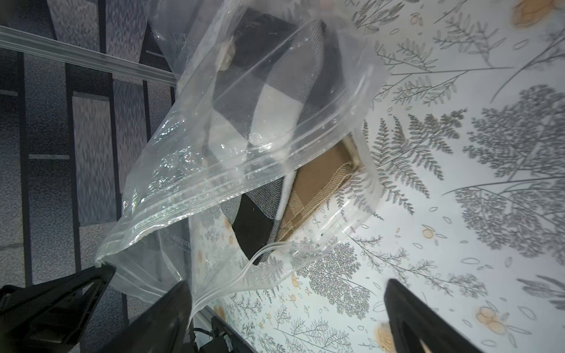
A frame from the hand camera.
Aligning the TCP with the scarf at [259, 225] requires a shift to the left.
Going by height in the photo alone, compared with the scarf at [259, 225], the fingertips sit lower.
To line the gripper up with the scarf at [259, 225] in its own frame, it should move 1.5in left and 4.0in down.
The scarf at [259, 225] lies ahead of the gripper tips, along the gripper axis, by 6.7in.
